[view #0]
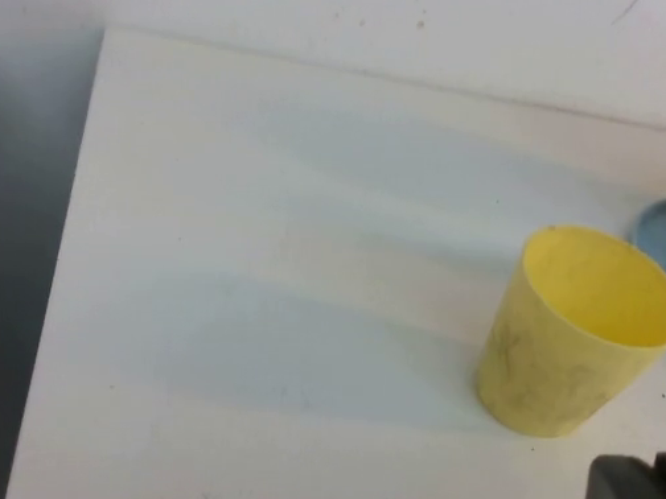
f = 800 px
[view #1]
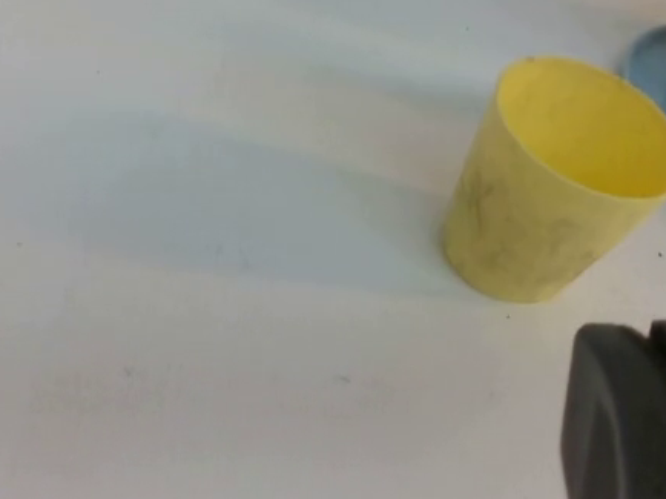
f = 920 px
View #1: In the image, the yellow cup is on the right.
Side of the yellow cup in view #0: right.
